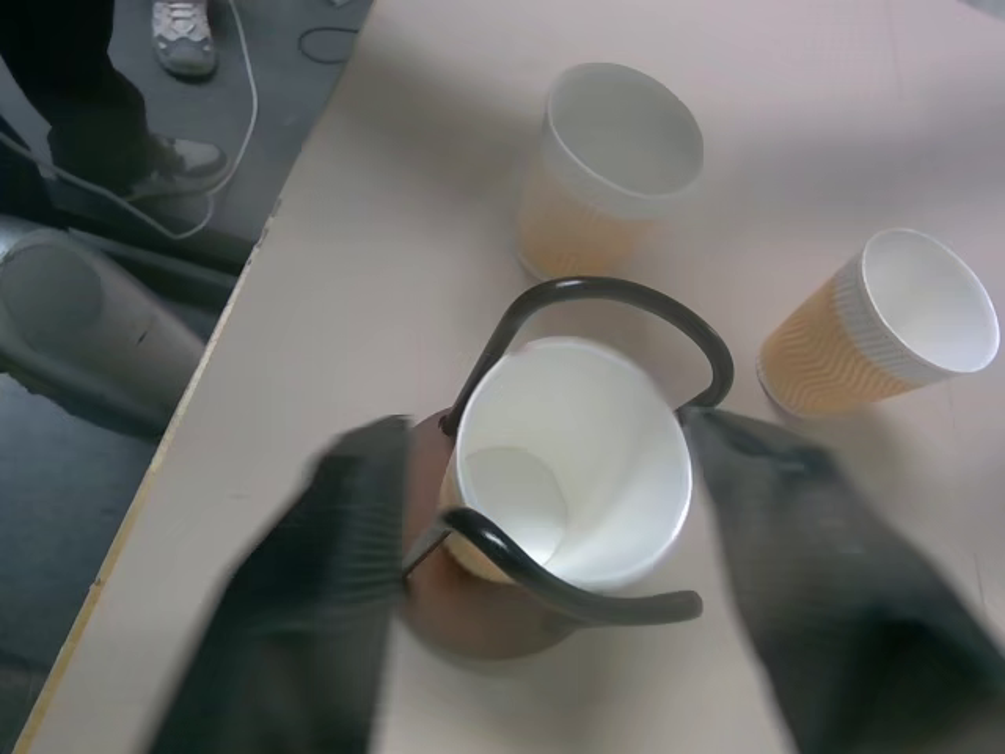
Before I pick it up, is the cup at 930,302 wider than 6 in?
No

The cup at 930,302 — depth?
The camera is 28.6 cm from the cup at 930,302.

